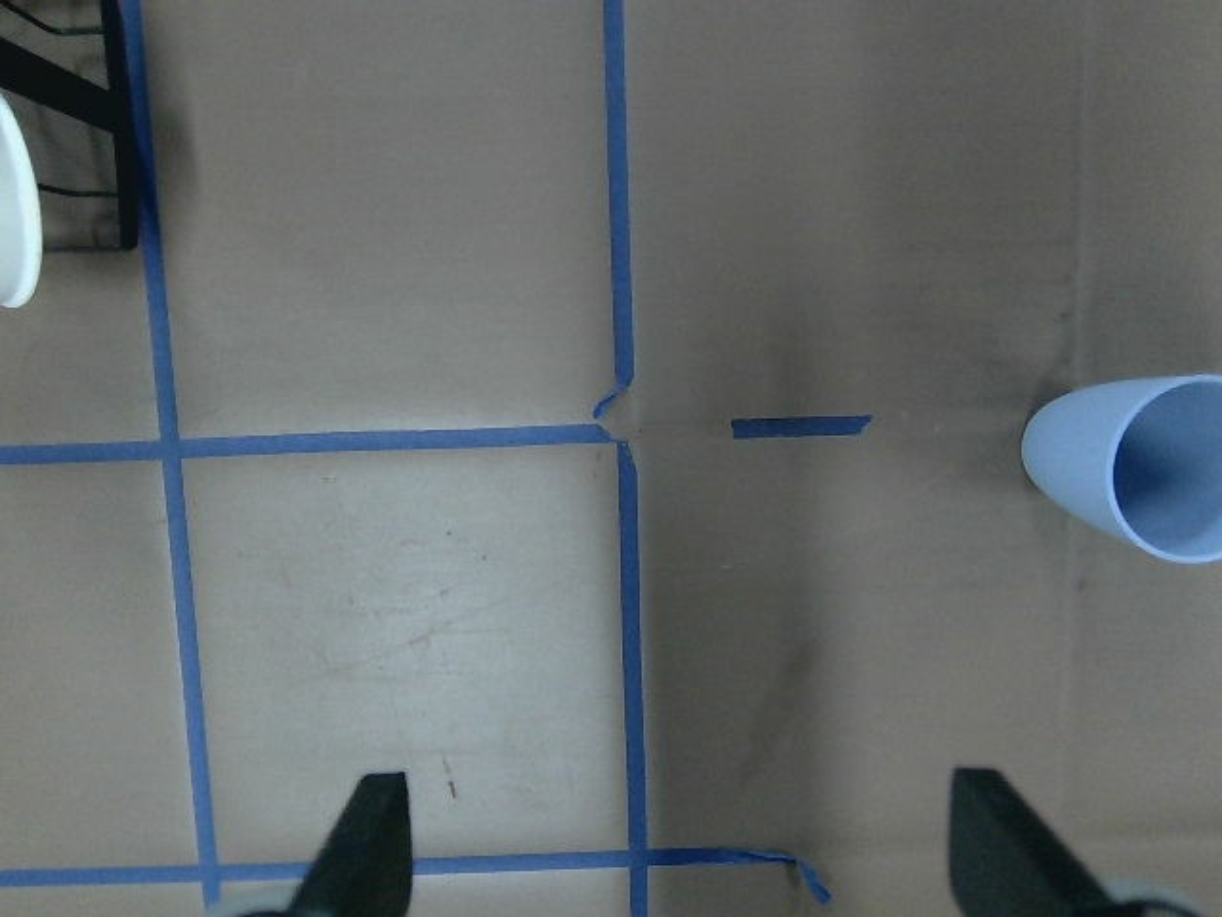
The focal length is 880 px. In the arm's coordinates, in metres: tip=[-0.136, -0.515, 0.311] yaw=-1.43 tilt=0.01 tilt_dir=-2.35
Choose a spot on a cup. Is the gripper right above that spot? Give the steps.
Cup: pixel (1165, 476)
Going straight down, the gripper lands at: (634, 501)
Gap right in the image ≈ 0.263 m
Gap up in the image ≈ 0.014 m
Image right, in the arm's axes = (cos(yaw), sin(yaw)) = (cos(-1.43), sin(-1.43)) = (0.140, -0.990)
Image up, in the arm's axes = (-sin(yaw), cos(yaw)) = (0.990, 0.140)
Move = gap right × image right + gap up × image up = 0.263 × (0.140, -0.990) + 0.014 × (0.990, 0.140) = (0.051, -0.258) m
New position = tip + move = (-0.136, -0.515) + (0.051, -0.258) = (-0.085, -0.773) m
Length of the move = √(0.051² + (-0.258)²) = 0.263 m
Lined up (within 0.02 m)? 0.263 ≥ 0.02, so no
